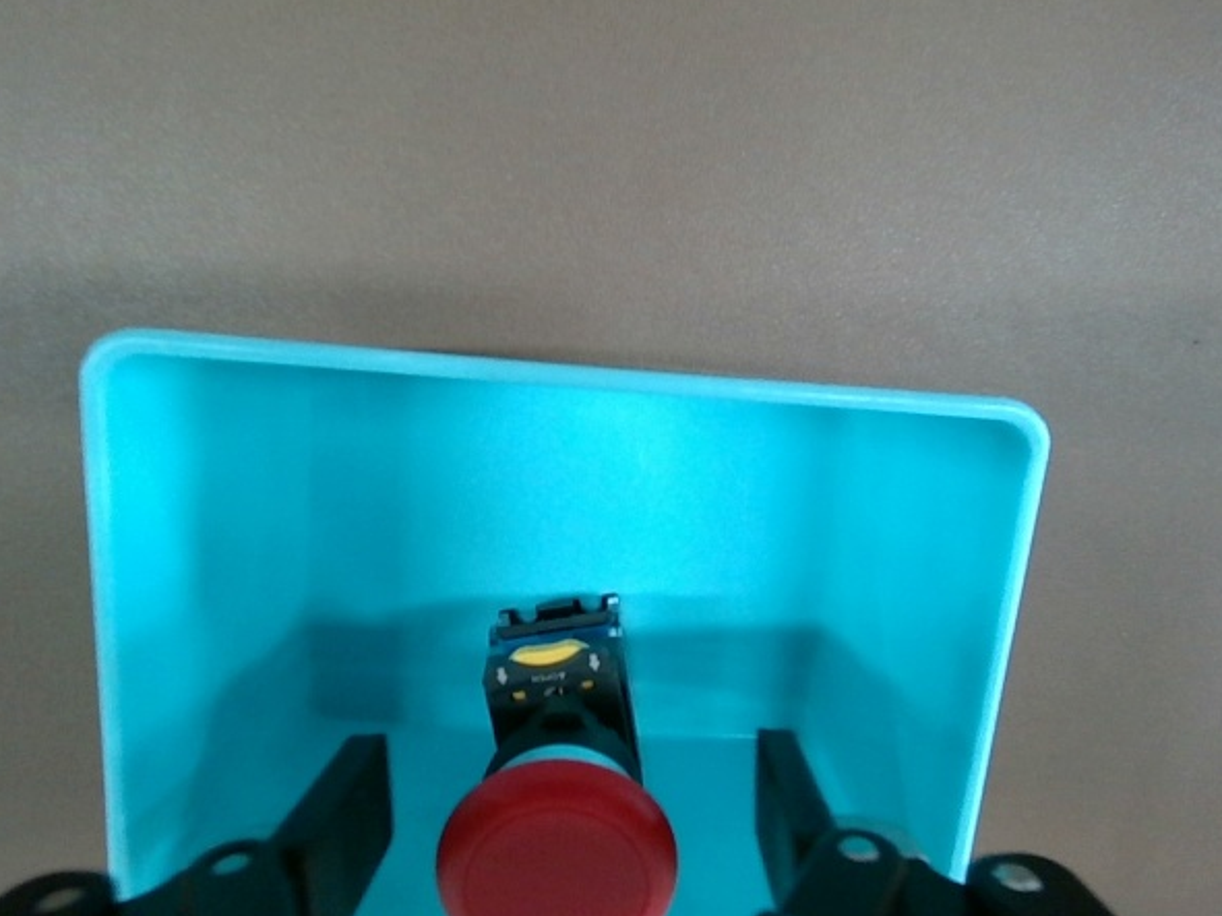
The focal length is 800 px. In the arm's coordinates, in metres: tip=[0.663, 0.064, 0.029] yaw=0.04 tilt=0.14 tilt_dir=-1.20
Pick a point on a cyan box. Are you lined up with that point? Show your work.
Cyan box: at (991, 577)
Spot straight below the gripper: (574, 764)
Error right in the image ≈ 0.070 m
Error up in the image ≈ 0.048 m
Image right, in the arm's axes = (cos(yaw), sin(yaw)) = (cos(0.04), sin(0.04)) = (0.999, 0.040)
Image up, in the arm's axes = (-sin(yaw), cos(yaw)) = (-0.040, 0.999)
Move = error right × image right + error up × image up = 0.070 × (0.999, 0.040) + 0.048 × (-0.040, 0.999) = (0.068, 0.051) m
Target = tip + move = (0.663, 0.064) + (0.068, 0.051) = (0.731, 0.115) m
Distance to move = √(0.068² + 0.051²) = 0.085 m
Lined up (within 0.02 m)? 0.085 ≥ 0.02, so no
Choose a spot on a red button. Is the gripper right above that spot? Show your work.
Red button: at (557, 863)
Spot straight below the gripper: (574, 764)
Error right in the image ≈ -0.002 m
Error up in the image ≈ 0.012 m (as if seen from straight overhead; perspective puts the point's pixel below the landing spot)
Image right, in the arm's axes = (cos(yaw), sin(yaw)) = (cos(0.04), sin(0.04)) = (0.999, 0.040)
Image up, in the arm's axes = (-sin(yaw), cos(yaw)) = (-0.040, 0.999)
Move = error right × image right + error up × image up = -0.002 × (0.999, 0.040) + 0.012 × (-0.040, 0.999) = (-0.002, 0.012) m
Target = tip + move = (0.663, 0.064) + (-0.002, 0.012) = (0.661, 0.076) m
Distance to move = √((-0.002)² + 0.012²) = 0.012 m
Lined up (within 0.02 m)? 0.012 < 0.02, so yes
